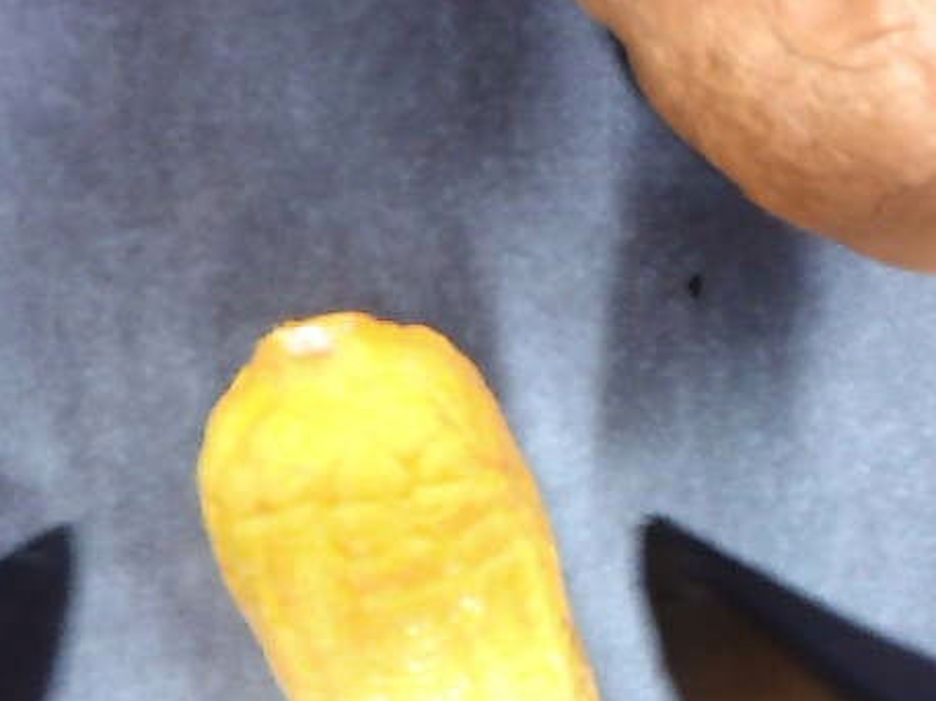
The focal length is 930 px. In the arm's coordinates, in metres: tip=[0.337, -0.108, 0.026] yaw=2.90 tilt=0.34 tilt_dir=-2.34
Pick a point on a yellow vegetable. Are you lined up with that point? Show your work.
Yellow vegetable: at (406, 588)
Spot straight below the gripper: (358, 550)
Offset right in the picture ≈ 0.001 m
Offset up in the picture ≈ 0.002 m
Picture right, in the arm's axes = (cos(yaw), sin(yaw)) = (cos(2.90), sin(2.90)) = (-0.971, 0.239)
Picture up, in the arm's axes = (-sin(yaw), cos(yaw)) = (-0.239, -0.971)
Move = offset right * picture right + offset up * picture up = 0.001 * (-0.971, 0.239) + 0.002 * (-0.239, -0.971) = (-0.001, -0.002) m
Target = tip + move = (0.337, -0.108) + (-0.001, -0.002) = (0.336, -0.110) m
Length of the move = sqrt((-0.001)^2 + (-0.002)^2) = 0.002 m
Lined up (within 0.02 m)? 0.002 < 0.02, so yes
